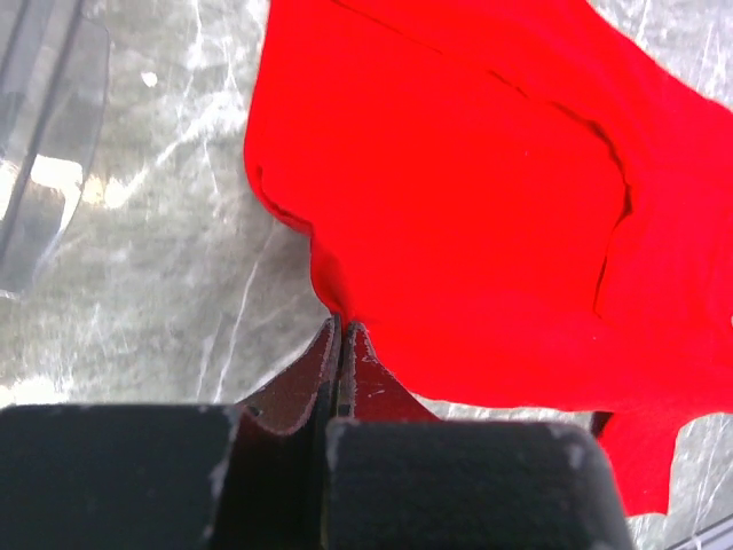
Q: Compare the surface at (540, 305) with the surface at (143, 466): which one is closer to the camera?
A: The surface at (143, 466) is nearer the lens.
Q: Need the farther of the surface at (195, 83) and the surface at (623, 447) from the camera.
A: Probably the surface at (623, 447).
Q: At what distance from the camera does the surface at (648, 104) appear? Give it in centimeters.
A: Looks like 40.9cm.
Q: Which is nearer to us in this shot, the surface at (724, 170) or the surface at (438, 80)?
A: Closer: the surface at (438, 80)
